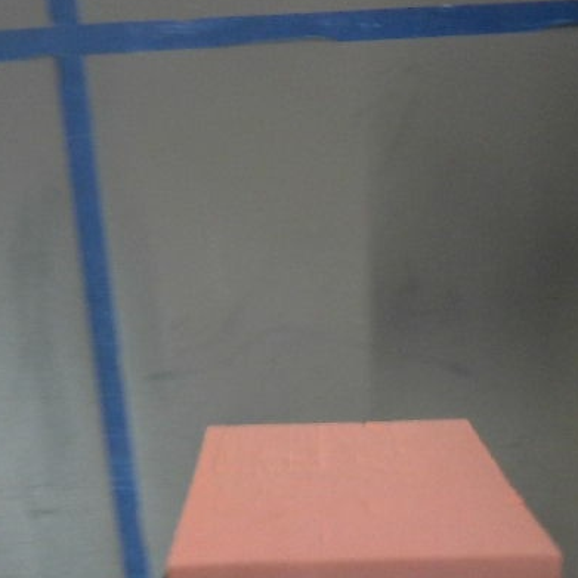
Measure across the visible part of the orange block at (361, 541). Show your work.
Physical span ≈ 6.0 cm
Endpoints: (175, 541), (552, 541)
Span in the image = 552 - 175 = 377 px
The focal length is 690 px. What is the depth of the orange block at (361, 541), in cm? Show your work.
Distance = focal length * physical span / span in the image = 690 * 6.0 / 377 = 11.0 cm
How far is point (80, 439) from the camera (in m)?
0.258
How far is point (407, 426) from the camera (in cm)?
15.0
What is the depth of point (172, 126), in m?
0.238
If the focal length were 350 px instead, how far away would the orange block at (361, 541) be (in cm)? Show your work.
Distance = focal length * physical span / span in the image = 350 * 6.0 / 377 = 5.6 cm
